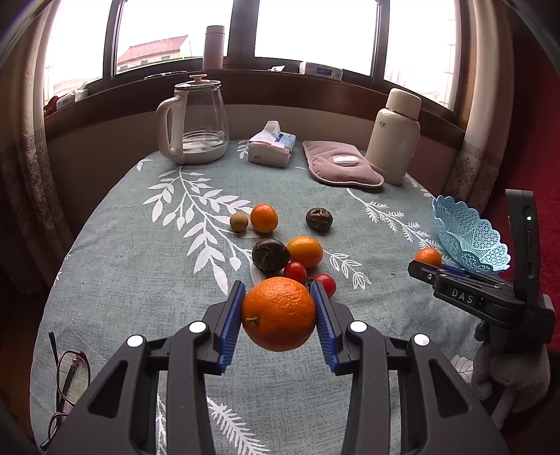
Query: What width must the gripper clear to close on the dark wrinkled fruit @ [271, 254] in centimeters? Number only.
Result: 4.2
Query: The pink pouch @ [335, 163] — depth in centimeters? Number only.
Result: 45.6
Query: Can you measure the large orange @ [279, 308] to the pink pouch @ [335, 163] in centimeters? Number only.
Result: 43.1
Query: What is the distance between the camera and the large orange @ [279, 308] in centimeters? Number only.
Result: 9.0
